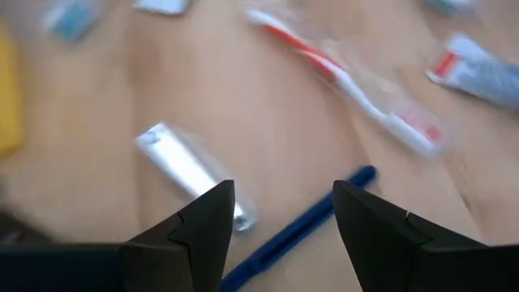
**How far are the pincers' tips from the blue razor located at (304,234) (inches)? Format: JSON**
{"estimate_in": 1.6}

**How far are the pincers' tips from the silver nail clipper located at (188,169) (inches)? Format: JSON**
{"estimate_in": 2.4}

